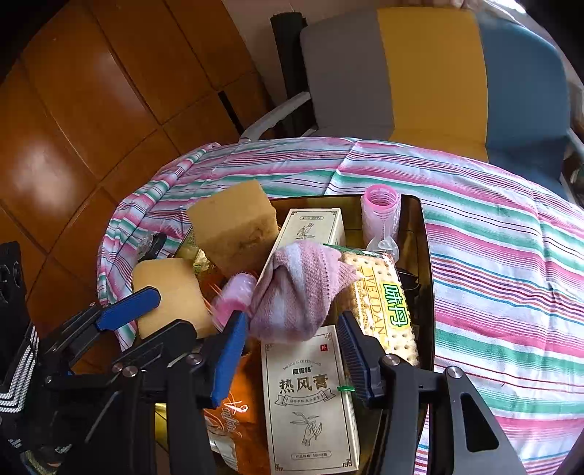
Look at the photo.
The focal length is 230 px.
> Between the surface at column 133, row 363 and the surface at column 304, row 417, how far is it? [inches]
3.7 inches
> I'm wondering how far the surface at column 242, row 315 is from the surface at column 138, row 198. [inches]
23.8 inches
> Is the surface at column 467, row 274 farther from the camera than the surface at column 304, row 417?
Yes
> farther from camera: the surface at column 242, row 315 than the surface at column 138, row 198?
No
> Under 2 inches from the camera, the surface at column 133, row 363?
No
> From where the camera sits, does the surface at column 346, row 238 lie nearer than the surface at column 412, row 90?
Yes
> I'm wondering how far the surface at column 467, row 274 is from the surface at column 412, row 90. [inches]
29.5 inches
